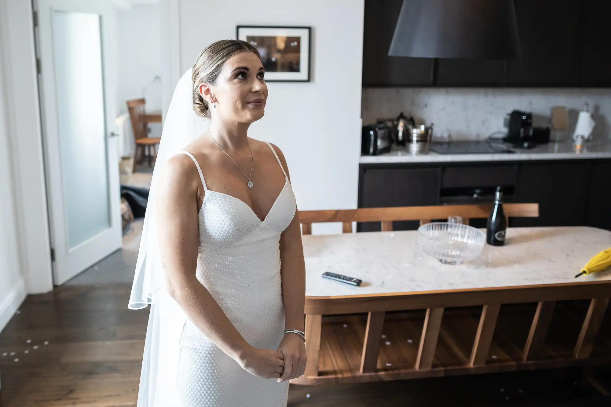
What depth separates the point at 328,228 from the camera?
4078 millimetres

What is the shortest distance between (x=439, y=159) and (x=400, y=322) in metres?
1.83

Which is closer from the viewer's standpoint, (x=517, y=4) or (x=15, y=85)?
(x=15, y=85)

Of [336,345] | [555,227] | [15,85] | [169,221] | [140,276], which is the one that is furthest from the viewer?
[15,85]

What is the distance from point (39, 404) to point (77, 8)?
2599 mm

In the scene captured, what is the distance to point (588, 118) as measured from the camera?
4.49 m

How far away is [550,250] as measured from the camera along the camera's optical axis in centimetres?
245

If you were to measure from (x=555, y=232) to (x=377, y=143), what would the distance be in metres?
1.54

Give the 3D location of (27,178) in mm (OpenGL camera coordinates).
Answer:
(-1740, 155, -3555)

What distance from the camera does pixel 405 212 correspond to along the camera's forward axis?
108 inches

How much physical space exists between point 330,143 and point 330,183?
0.28 metres

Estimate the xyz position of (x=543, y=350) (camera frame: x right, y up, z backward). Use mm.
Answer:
(914, -563, -2174)

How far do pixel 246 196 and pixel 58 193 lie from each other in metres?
2.72

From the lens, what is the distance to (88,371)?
2.82 meters

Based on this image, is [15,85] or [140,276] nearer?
[140,276]

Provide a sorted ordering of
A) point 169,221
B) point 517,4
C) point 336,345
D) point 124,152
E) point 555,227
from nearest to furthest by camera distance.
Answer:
point 169,221 → point 336,345 → point 555,227 → point 517,4 → point 124,152

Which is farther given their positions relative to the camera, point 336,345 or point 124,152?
point 124,152

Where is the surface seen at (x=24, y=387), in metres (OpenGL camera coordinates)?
(-1.32, -0.87, -2.66)

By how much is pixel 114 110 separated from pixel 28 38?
1009 millimetres

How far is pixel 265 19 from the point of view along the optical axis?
3746 mm

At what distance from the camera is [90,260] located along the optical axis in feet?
13.6

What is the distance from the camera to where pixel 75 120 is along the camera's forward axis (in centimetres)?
394

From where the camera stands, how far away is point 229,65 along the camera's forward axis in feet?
4.46
